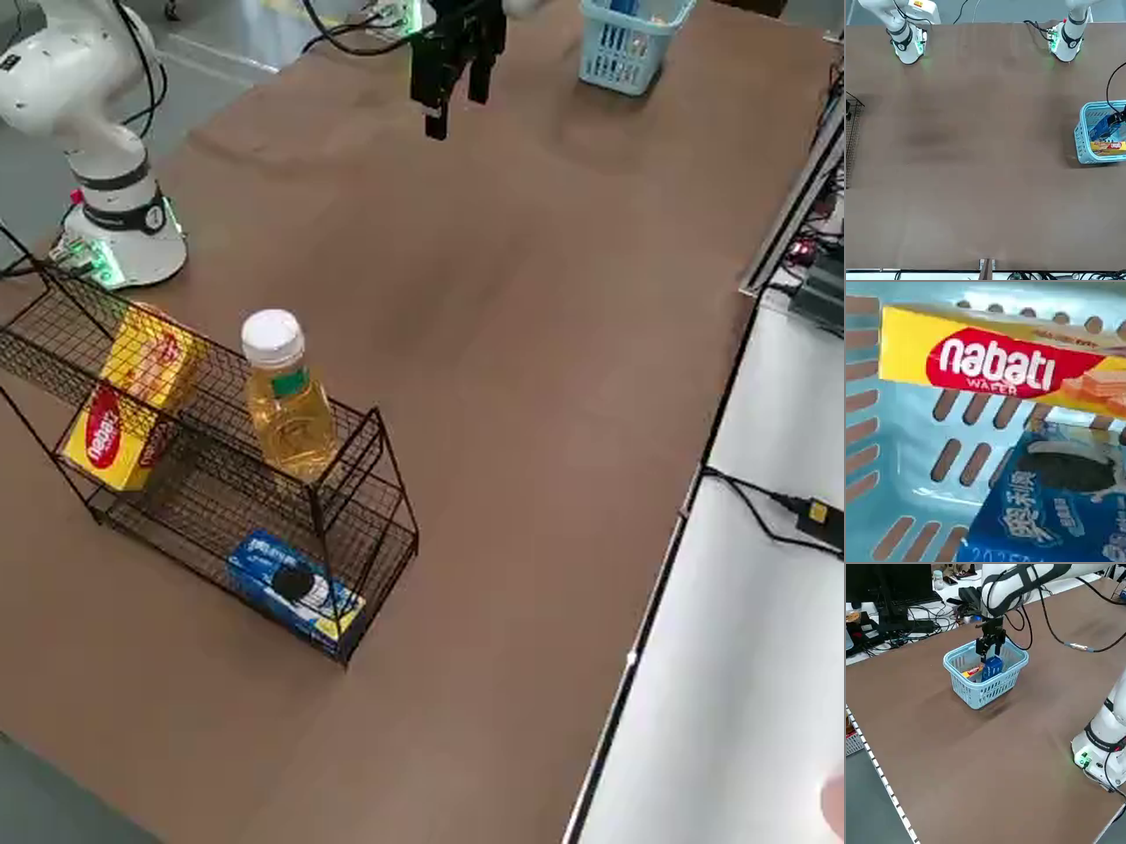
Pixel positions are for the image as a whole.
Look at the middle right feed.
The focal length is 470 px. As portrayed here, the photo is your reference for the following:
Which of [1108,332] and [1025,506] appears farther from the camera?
[1108,332]

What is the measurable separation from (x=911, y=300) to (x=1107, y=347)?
146 mm

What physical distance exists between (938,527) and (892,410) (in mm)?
88

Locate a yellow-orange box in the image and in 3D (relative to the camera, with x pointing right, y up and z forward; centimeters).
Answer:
(1083, 377), at (4.5, 2.1, 21.0)

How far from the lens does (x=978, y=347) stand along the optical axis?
220 mm

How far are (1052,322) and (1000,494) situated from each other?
0.466 ft

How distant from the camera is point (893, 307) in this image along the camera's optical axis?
23.1cm

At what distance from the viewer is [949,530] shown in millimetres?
325

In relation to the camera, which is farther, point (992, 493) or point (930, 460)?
point (930, 460)

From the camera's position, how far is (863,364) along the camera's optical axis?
0.300m

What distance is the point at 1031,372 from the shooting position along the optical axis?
21.5 centimetres

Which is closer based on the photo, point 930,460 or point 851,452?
point 851,452

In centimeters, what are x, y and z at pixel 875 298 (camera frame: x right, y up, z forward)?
(-6.7, 7.6, 29.9)

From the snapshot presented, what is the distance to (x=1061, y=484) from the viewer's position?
209 mm

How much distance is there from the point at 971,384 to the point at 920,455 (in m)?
0.136

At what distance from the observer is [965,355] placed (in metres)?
0.222

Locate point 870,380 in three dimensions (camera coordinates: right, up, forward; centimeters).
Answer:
(-7.3, 2.6, 31.0)

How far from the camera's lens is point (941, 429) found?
0.338 metres
